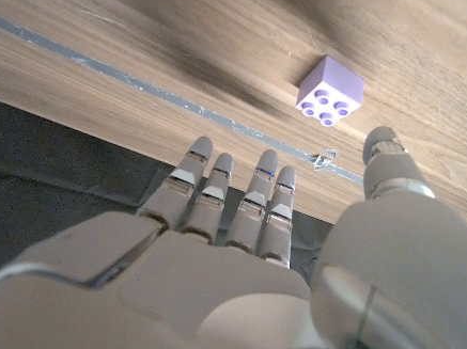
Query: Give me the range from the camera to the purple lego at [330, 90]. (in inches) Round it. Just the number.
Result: 6
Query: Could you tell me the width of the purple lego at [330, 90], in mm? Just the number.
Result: 38
